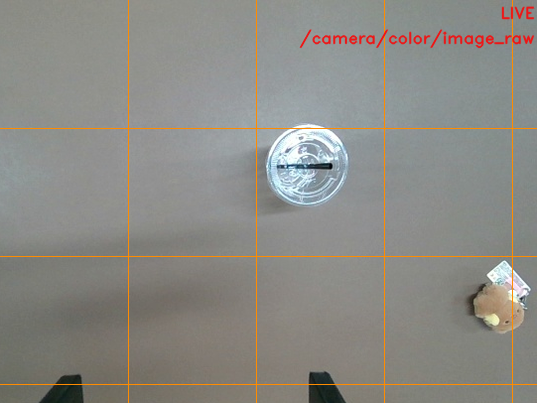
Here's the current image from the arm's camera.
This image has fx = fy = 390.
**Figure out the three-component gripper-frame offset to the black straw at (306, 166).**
Right by 11.3 centimetres; up by 11.2 centimetres; forward by 30.2 centimetres

